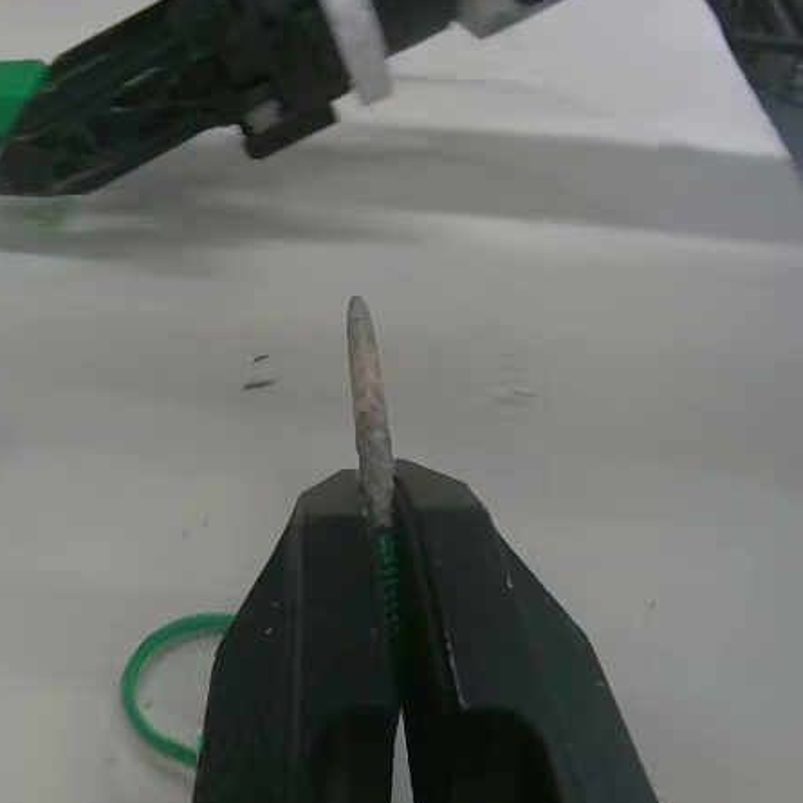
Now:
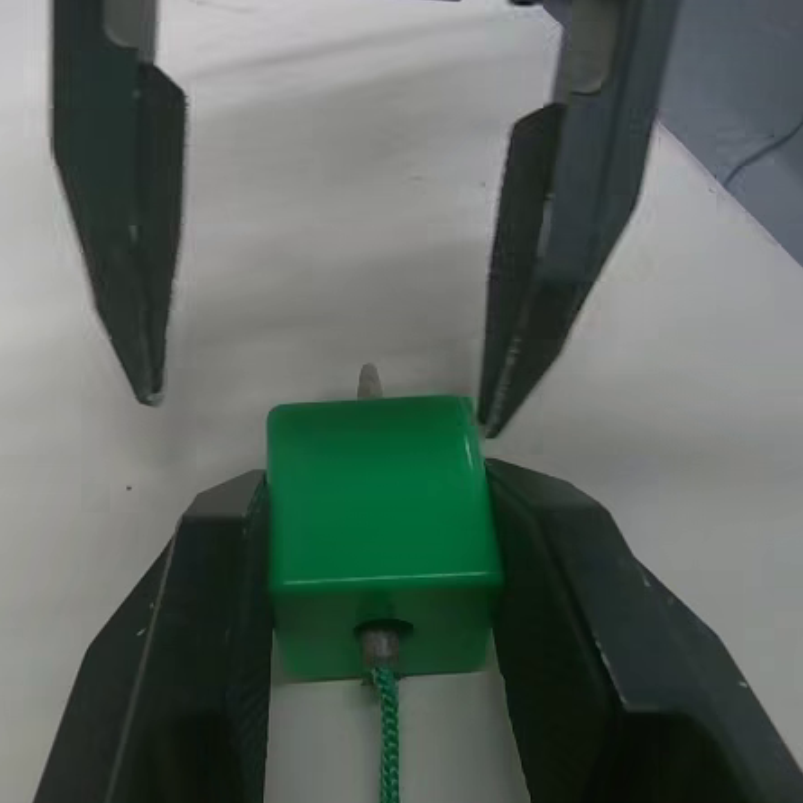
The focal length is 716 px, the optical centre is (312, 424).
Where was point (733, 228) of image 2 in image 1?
out of view
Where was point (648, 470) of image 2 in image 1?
[699, 356]
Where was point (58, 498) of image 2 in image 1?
[328, 276]
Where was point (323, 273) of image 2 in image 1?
[523, 205]
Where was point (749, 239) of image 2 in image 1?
out of view
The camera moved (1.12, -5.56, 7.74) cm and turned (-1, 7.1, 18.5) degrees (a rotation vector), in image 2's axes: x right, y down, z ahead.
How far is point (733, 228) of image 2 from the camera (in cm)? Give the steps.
Same point in image 1: out of view, so can't triangulate
Depth: about 15.6 cm
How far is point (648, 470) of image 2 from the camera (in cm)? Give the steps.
Same point in image 1: (699, 356)
Lens distortion: small
Without the rotation = (699, 356) rotated by (1, -7.1, -18.5) degrees = (553, 248)
Disparity in y = 248 - 470 = -222 px
Pixels from centre = 248 - 424 = -176 px
Depth = (focal length * move down - pixels from centre * move ahead) / disparity = (716 * (-5.56) - (-176) * 7.74) / (-222) = (-3980.96 - (-1362.24)) / (-222) = -2618.72 / (-222) = 11.8 cm
